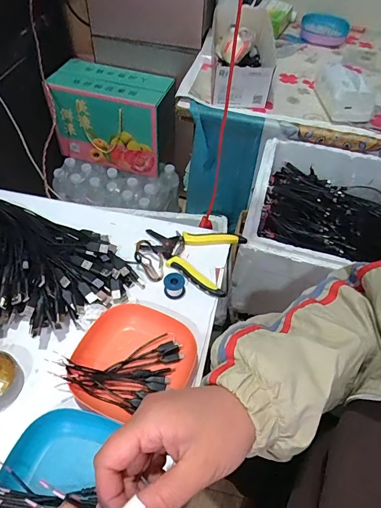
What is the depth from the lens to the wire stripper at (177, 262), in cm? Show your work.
Edges: (135, 255), (223, 290)
Actual size across the line of sight ≈ 14.8 cm
Apparent size = √((223 − 135)² + (290 − 255)²) = 95 px
Focal length ≈ 370 px
Distance from the camera = focal length × actual size / apparent size = 370 × 14.8 / 95 = 57.6 cm
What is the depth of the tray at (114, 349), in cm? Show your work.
Edges: (70, 360), (197, 360)
Actual size across the line of sight ≈ 15.8 cm
Apparent size = 197 − 70 = 127 px
Distance from the camera = focal length × actual size / apparent size = 370 × 15.8 / 127 = 46.0 cm
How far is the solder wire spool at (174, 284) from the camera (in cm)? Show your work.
Edges: (174, 272), (174, 299)
Actual size across the line of sight ≈ 4.0 cm
Apparent size = 299 − 272 = 27 px
Distance from the camera = focal length × actual size / apparent size = 370 × 4.0 / 27 = 54.8 cm
